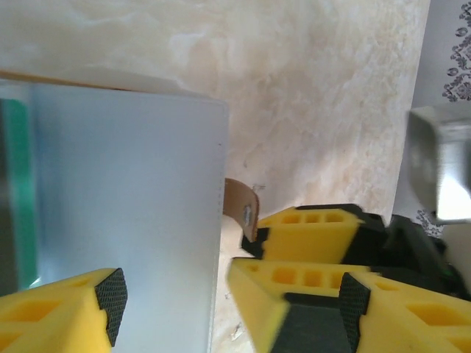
How far is the teal strip @ (16, 198) in front of your fingers, counting only the direction they point in mm? A rough figure will do. Say it as you would aloud.
=> Ten millimetres.
Is the pointing axis of your fingers within 40 millimetres of the teal strip @ (16, 198)?
=> No.
